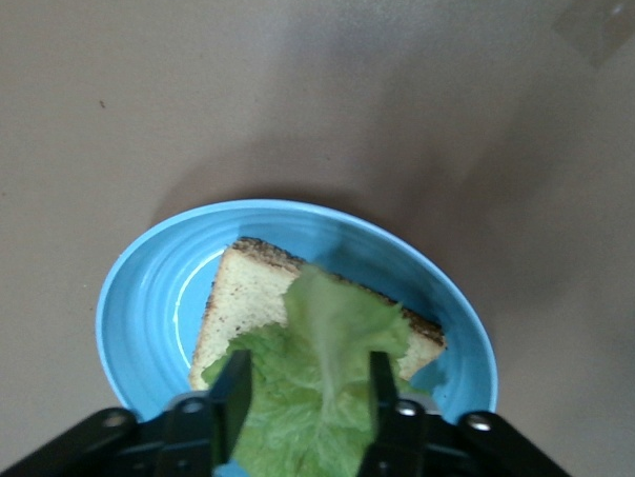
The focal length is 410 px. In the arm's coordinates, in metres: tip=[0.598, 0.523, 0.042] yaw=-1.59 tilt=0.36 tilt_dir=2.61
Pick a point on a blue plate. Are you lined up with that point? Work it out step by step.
Blue plate: pixel (155, 292)
Going straight down, the gripper lands at: (314, 367)
Error right in the image ≈ -0.087 m
Error up in the image ≈ 0.009 m
Image right, in the arm's axes = (cos(yaw), sin(yaw)) = (cos(-1.59), sin(-1.59)) = (-0.019, -1.000)
Image up, in the arm's axes = (-sin(yaw), cos(yaw)) = (1.000, -0.019)
Move = error right × image right + error up × image up = -0.087 × (-0.019, -1.000) + 0.009 × (1.000, -0.019) = (0.011, 0.087) m
Goal = tip + move = (0.598, 0.523) + (0.011, 0.087) = (0.609, 0.610) m
Distance to move = √(0.011² + 0.087²) = 0.088 m
Lined up (within 0.02 m)? 0.088 ≥ 0.02, so no
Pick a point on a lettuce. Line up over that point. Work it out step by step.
Lettuce: pixel (307, 426)
Going straight down, the gripper lands at: (314, 367)
Error right in the image ≈ -0.003 m
Error up in the image ≈ -0.031 m
Image right, in the arm's axes = (cos(yaw), sin(yaw)) = (cos(-1.59), sin(-1.59)) = (-0.019, -1.000)
Image up, in the arm's axes = (-sin(yaw), cos(yaw)) = (1.000, -0.019)
Move = error right × image right + error up × image up = -0.003 × (-0.019, -1.000) + (-0.031) × (1.000, -0.019) = (-0.031, 0.004) m
Goal = tip + move = (0.598, 0.523) + (-0.031, 0.004) = (0.567, 0.527) m
Distance to move = √((-0.031)² + 0.004²) = 0.031 m
Lined up to begin with (within 0.02 m)? 0.031 ≥ 0.02, so no
